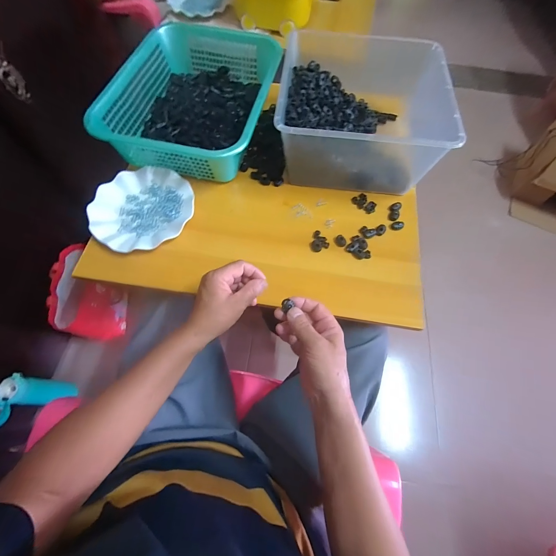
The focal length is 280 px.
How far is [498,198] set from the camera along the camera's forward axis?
1.196 metres

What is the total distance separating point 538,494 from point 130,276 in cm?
158.5

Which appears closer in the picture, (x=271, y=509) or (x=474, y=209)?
(x=271, y=509)

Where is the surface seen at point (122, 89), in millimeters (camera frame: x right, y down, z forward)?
(-311, -376, 550)

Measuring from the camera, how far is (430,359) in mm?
1418

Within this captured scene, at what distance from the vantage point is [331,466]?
0.317 metres

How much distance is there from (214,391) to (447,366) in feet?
4.286

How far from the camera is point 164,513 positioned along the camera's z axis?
28.5 centimetres

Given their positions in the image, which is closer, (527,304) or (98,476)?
(98,476)

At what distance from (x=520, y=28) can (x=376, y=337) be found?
2196 mm

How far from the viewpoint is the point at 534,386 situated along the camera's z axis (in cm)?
108.4

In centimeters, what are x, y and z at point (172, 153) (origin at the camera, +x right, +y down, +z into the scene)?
(-19.7, -23.4, 51.7)

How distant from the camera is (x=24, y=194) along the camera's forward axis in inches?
27.81

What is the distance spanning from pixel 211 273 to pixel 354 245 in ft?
0.877

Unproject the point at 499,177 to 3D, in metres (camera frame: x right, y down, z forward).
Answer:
(1.011, -0.460, 1.257)

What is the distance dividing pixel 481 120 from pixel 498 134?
0.130m

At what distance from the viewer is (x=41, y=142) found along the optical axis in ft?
2.415

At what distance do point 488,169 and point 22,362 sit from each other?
1.830 meters

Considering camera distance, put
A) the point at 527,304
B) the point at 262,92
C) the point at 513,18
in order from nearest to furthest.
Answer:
the point at 262,92
the point at 527,304
the point at 513,18

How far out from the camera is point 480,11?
1.583 metres

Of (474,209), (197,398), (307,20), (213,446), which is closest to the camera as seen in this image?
(213,446)

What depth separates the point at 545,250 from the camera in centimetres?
106.5
